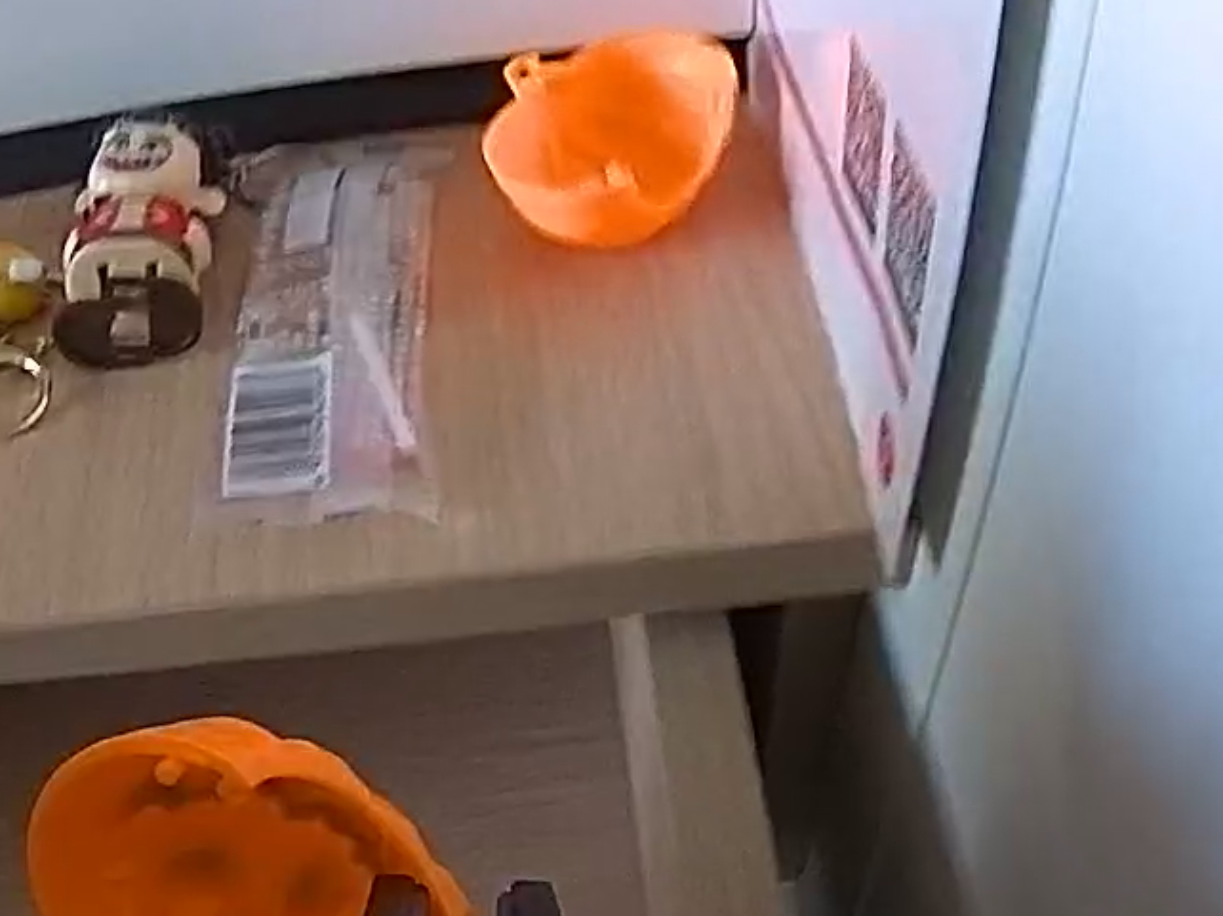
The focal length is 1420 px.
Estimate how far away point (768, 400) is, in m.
0.273
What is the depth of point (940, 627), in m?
0.245
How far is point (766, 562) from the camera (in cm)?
25.5
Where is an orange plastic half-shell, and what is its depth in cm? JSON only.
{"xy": [614, 134], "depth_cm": 30.7}
